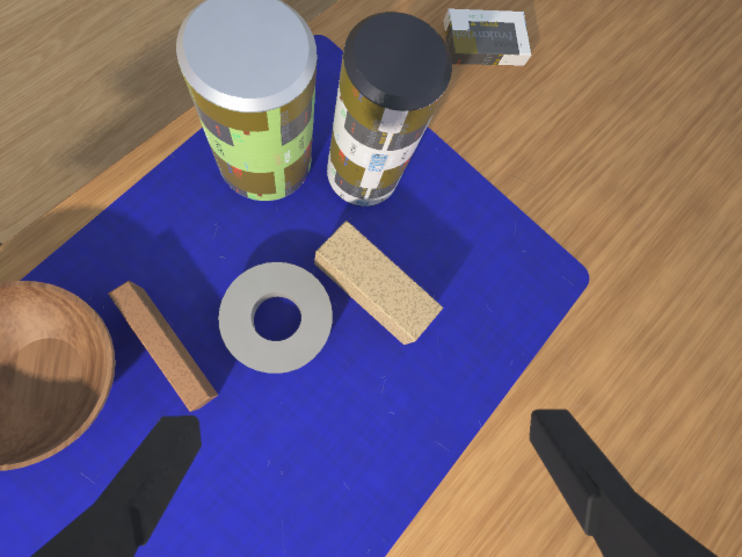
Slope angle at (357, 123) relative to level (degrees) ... 90°
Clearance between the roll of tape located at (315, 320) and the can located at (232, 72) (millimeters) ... 48 mm
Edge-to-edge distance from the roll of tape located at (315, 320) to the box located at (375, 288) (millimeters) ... 10 mm
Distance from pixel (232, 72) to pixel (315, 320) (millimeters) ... 152 mm
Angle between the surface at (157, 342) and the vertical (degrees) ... 90°
